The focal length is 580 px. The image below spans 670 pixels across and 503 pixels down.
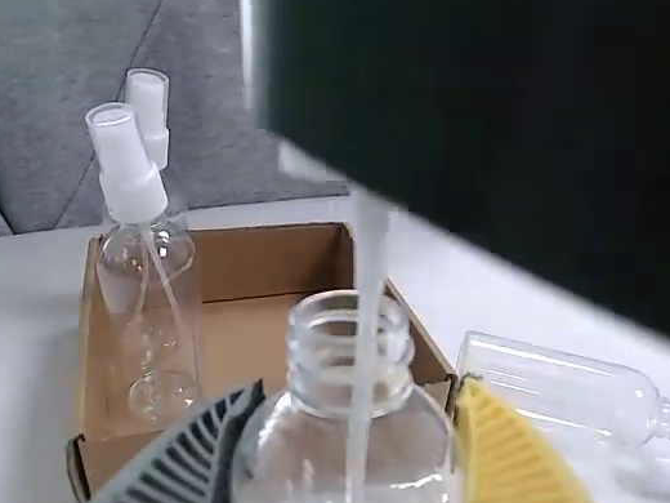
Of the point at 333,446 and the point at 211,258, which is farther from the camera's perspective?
the point at 211,258

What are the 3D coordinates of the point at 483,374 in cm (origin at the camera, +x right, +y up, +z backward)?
(7.9, -6.5, -30.7)

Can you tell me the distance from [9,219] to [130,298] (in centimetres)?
23.0

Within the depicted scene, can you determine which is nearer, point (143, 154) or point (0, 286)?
point (143, 154)

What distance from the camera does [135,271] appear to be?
0.240 meters

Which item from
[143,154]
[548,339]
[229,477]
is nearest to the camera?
[229,477]

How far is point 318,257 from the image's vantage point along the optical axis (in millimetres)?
369

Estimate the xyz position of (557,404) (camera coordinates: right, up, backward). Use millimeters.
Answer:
(110, -76, -289)

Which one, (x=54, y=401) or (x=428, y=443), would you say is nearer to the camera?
(x=428, y=443)

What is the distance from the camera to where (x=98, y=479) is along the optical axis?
0.206 metres

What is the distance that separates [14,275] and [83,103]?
0.123m

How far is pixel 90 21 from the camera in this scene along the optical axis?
1.220 ft

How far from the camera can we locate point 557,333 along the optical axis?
0.340 m

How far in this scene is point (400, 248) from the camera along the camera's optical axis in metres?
0.425

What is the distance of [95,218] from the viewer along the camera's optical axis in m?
0.442

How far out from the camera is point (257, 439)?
9.5 centimetres

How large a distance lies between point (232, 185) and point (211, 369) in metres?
0.196

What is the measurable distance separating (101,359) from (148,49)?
22.9 cm

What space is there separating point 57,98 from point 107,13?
0.066m

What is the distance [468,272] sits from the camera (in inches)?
15.73

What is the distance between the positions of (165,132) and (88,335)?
0.096 m

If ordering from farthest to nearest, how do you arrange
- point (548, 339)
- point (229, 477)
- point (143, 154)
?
point (548, 339) > point (143, 154) > point (229, 477)

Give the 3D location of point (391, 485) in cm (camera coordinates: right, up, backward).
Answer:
(0.9, -3.7, -9.1)
